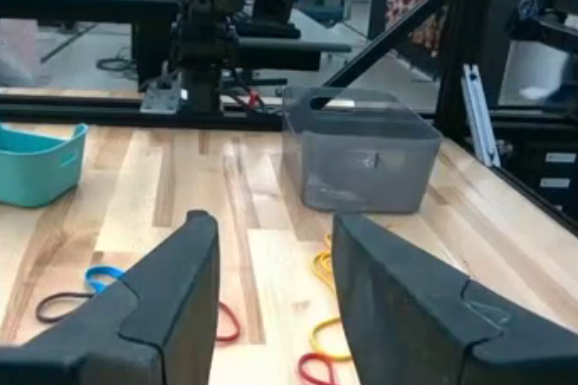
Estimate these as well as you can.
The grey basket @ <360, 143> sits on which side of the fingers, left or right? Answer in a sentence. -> It's right for the grey basket @ <360, 143>.
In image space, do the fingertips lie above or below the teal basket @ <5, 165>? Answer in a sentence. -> The fingertips appear below the teal basket @ <5, 165> in the photo.
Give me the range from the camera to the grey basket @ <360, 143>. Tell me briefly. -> Close to 0.512 meters.
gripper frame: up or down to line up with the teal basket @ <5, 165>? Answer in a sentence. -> Move down.
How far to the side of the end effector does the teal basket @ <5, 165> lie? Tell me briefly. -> Roughly 0.212 meters left.
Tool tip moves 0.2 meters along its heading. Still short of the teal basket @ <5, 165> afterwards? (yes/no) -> yes
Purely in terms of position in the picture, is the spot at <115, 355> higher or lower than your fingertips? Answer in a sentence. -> In the picture, the spot at <115, 355> appears lower than the fingertips.
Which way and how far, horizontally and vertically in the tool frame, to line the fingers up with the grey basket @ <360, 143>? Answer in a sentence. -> You'd move 0.113 meters right and 0.124 meters down.
